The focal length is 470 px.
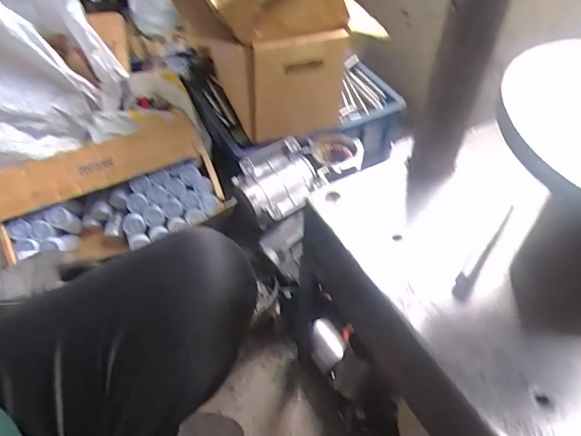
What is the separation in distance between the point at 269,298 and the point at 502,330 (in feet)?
1.413

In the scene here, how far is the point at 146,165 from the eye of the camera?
34.29 inches

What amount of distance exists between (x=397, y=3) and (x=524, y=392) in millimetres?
1278

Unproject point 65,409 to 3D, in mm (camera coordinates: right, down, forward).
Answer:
(-218, 186, 474)

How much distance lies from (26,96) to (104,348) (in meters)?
0.669

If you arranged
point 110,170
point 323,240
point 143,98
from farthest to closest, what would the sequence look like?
point 143,98 > point 110,170 > point 323,240

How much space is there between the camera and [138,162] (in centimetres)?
87.1

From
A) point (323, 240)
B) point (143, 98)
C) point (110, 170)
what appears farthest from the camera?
point (143, 98)

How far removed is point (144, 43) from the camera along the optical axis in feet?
5.208

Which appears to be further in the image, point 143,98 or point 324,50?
point 143,98

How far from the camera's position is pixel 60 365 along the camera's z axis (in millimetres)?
477

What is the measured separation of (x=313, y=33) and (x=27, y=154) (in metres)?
0.605

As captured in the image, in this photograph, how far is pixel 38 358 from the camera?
475 mm

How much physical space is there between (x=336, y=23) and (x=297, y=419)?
2.320 ft

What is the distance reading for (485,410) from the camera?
1.411 feet

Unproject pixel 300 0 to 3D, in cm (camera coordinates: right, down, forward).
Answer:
(1.7, -34.5, 74.7)

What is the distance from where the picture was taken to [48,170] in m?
0.867

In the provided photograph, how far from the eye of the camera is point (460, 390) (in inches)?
17.54

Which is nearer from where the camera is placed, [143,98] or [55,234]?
[55,234]

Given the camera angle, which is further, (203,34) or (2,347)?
(203,34)

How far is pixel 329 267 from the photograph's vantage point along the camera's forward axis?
28.20 inches

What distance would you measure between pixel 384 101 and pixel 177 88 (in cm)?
45.9

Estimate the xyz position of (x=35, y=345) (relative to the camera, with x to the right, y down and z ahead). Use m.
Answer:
(-0.247, 0.124, 0.476)
